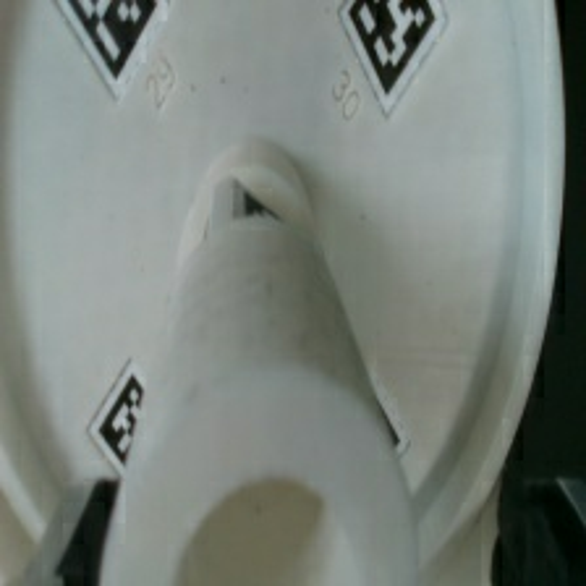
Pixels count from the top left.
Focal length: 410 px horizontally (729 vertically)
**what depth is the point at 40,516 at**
15.2 centimeters

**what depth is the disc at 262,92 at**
13.7 centimeters

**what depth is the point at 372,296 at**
15.2 centimeters

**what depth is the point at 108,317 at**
15.0 centimeters

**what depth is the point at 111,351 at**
15.3 centimeters

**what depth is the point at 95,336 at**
15.1 centimeters

